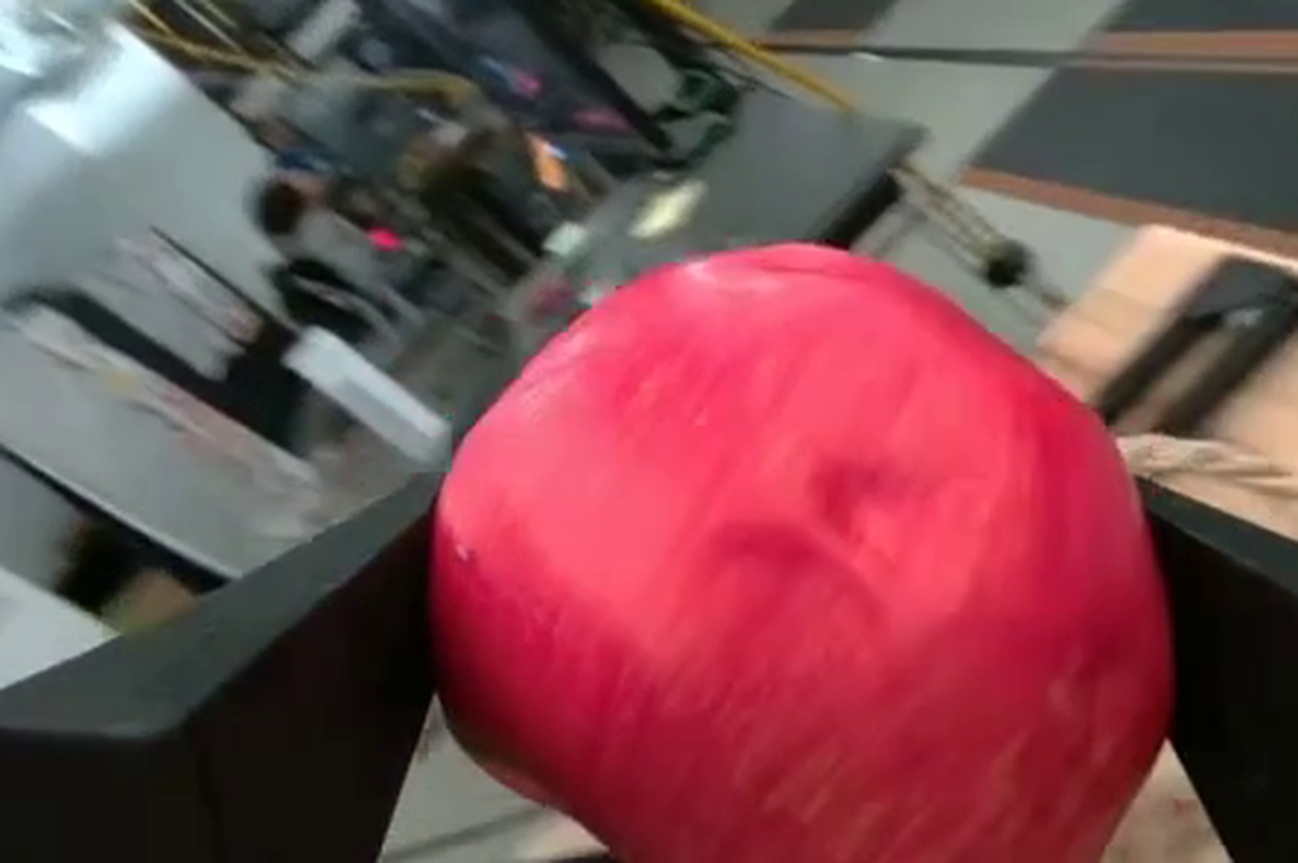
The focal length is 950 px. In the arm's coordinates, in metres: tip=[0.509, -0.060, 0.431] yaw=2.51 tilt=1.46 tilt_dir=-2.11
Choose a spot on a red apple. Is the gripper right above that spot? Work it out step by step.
Red apple: pixel (797, 546)
Going straight down, the gripper lands at: (792, 510)
Error right in the picture ≈ 0.009 m
Error up in the picture ≈ -0.026 m
Picture right, in the arm's axes = (cos(yaw), sin(yaw)) = (cos(2.51), sin(2.51)) = (-0.807, 0.590)
Picture up, in the arm's axes = (-sin(yaw), cos(yaw)) = (-0.590, -0.807)
Move = error right · picture right + error up · picture up = 0.009 · (-0.807, 0.590) + (-0.026) · (-0.590, -0.807) = (0.008, 0.026) m
New position = tip + move = (0.509, -0.060) + (0.008, 0.026) = (0.517, -0.034) m
Length of the move = √(0.008² + 0.026²) = 0.027 m
Lined up (within 0.02 m)? 0.027 ≥ 0.02, so no
